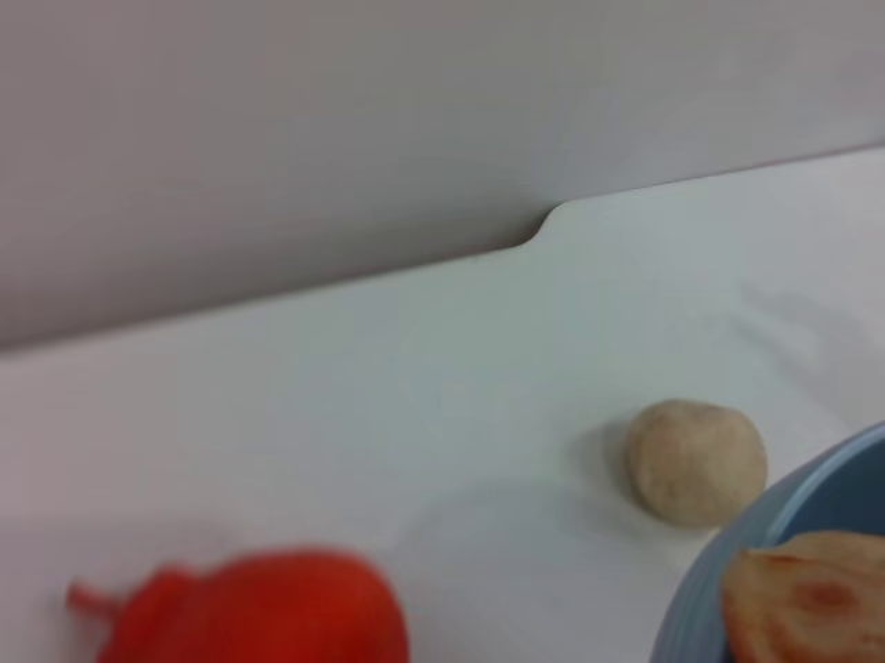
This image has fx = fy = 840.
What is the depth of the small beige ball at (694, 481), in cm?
34.8
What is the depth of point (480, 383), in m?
0.378
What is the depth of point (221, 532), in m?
0.296
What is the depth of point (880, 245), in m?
0.576
